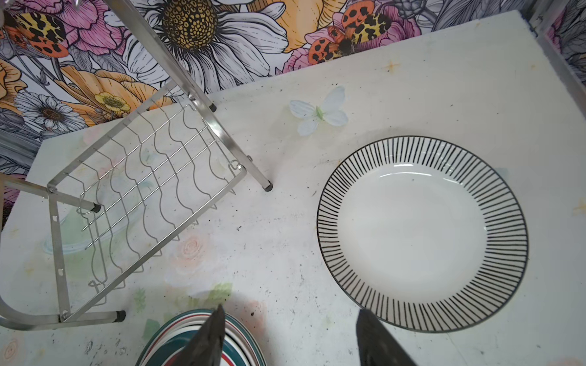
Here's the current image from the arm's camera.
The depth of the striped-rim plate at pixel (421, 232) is 0.262 m.
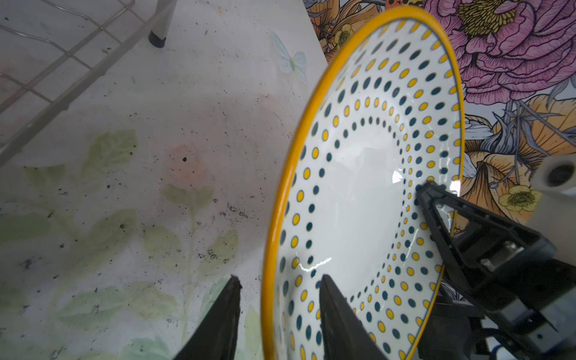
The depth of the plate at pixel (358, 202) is 0.137 m.
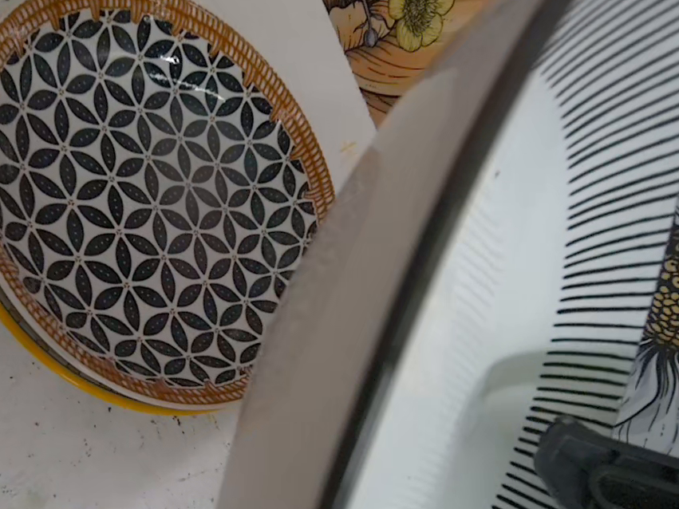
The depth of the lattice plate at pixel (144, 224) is 0.264 m.
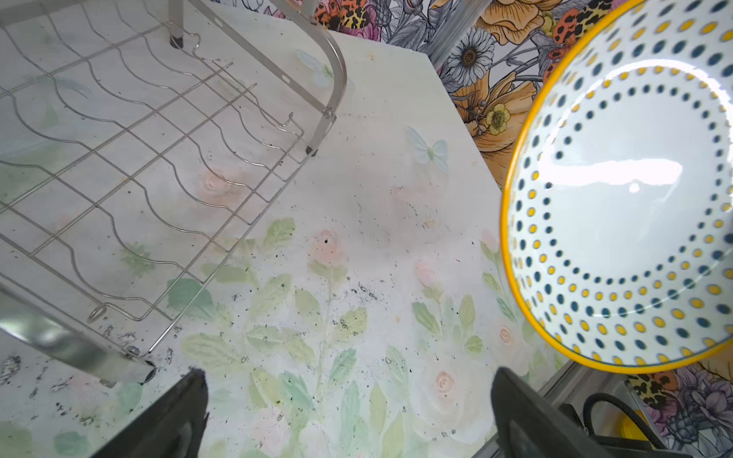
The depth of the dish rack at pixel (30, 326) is 0.115 m.
